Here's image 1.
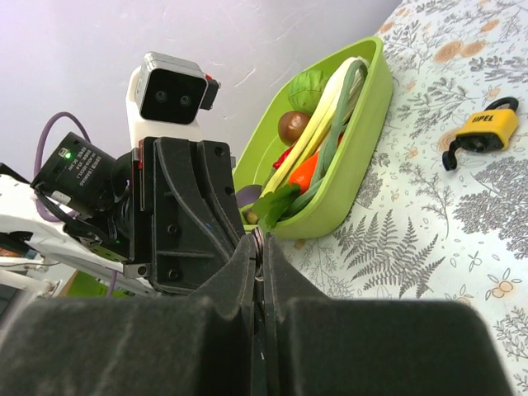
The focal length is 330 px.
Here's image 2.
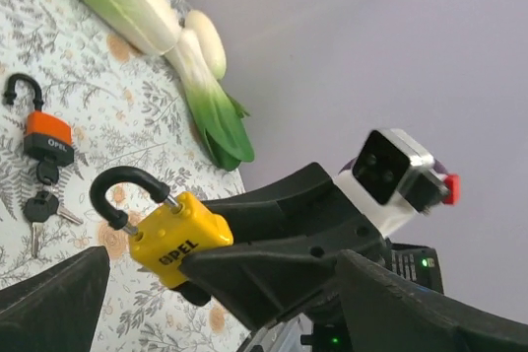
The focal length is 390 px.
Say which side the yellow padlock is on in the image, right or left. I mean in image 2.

left

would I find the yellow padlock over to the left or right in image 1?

right

